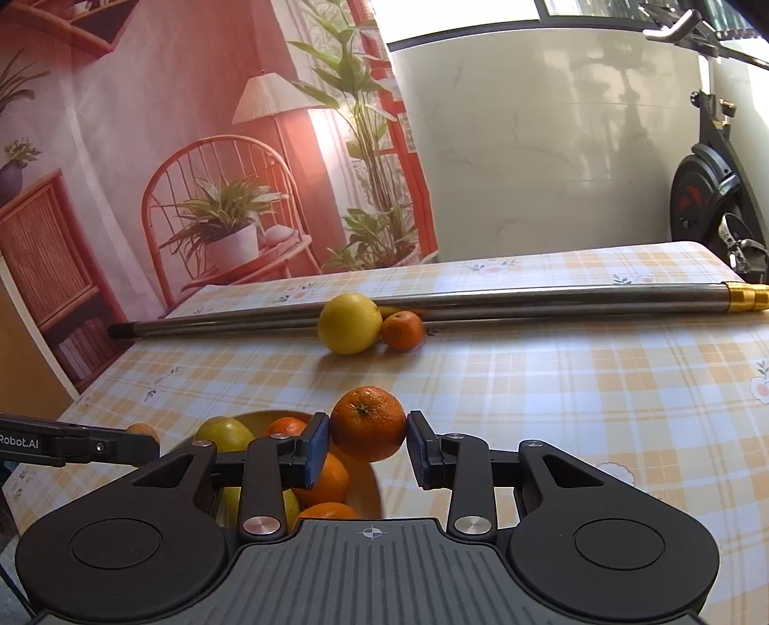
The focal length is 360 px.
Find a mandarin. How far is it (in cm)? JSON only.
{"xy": [368, 423], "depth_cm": 13.3}
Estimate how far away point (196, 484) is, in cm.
6.7
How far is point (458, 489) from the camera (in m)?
0.070
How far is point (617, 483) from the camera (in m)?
0.061
